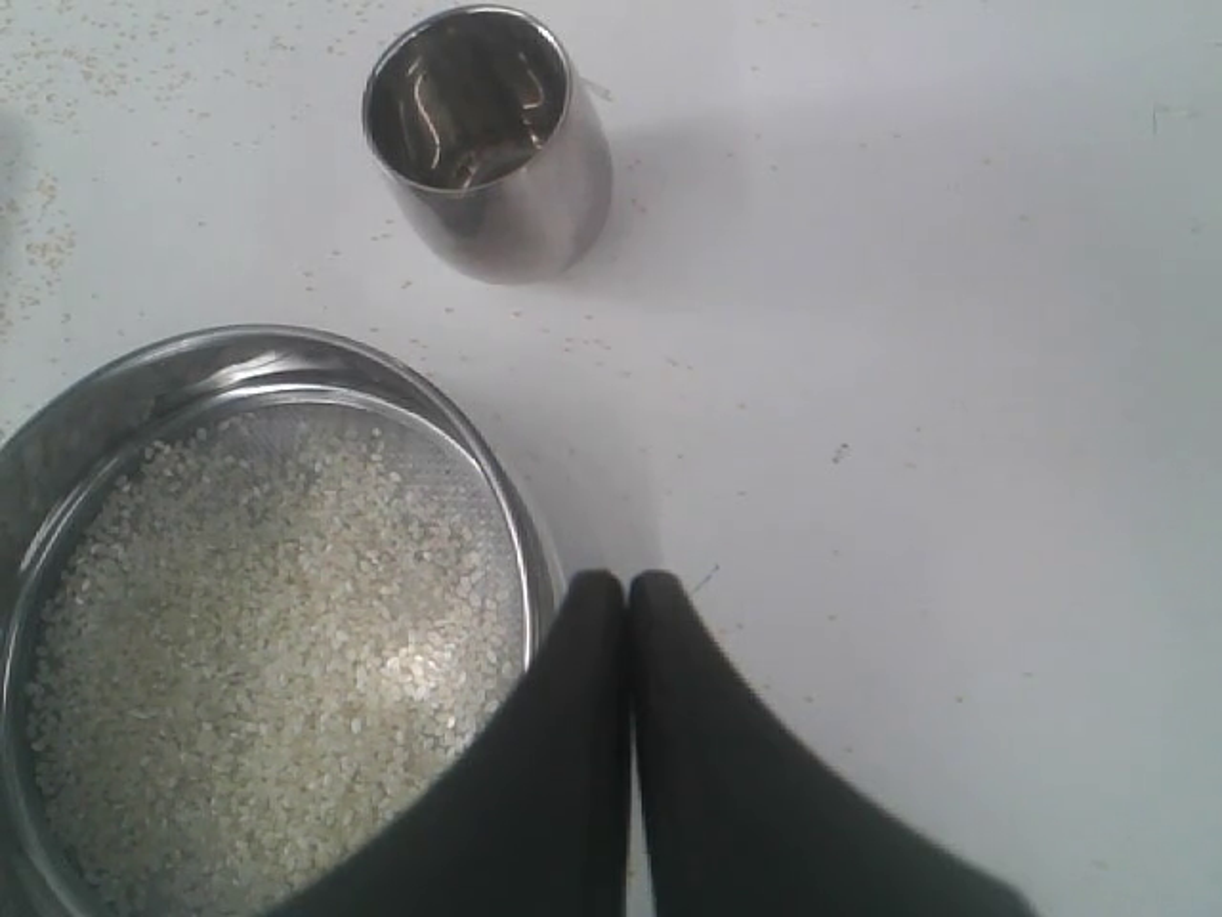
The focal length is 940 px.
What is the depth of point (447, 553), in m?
0.312
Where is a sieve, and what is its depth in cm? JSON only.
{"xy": [256, 396], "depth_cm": 34.2}
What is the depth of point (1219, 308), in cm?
30.0
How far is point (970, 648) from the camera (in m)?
0.282
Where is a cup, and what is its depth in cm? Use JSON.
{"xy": [485, 134], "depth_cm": 33.1}
